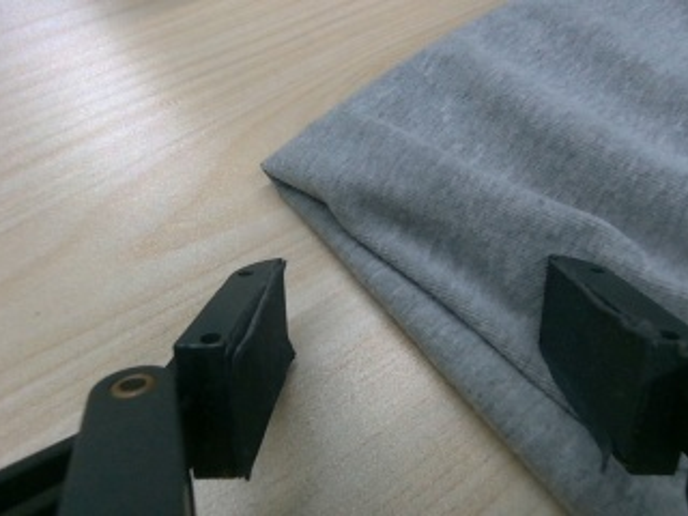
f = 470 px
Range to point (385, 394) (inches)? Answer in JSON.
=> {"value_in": 4.1}
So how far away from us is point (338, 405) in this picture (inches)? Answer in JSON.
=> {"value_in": 4.1}
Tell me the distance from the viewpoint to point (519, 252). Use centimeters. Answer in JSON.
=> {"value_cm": 9.9}
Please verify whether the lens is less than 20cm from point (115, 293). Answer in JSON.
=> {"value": true}
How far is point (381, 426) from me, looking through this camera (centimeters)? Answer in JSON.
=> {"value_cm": 10.0}
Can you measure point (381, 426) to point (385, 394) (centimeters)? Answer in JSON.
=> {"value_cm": 0.7}
